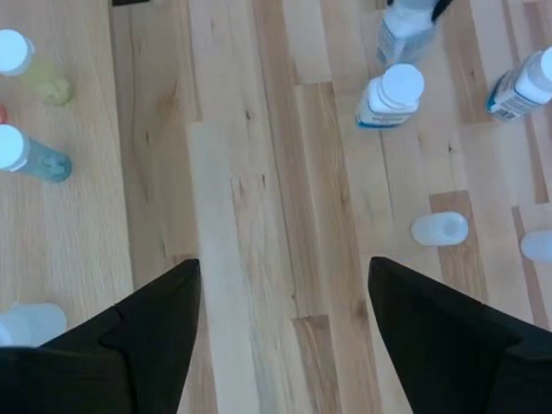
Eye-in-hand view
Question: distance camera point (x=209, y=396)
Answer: The distance between the camera and point (x=209, y=396) comes out to 15.5 inches.

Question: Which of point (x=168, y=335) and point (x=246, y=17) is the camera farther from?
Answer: Ranking point (x=168, y=335) and point (x=246, y=17) by depth, the farther comes out as point (x=246, y=17).

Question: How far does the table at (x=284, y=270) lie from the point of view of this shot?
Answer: Looking through the camera, the table at (x=284, y=270) is about 16.3 inches away.

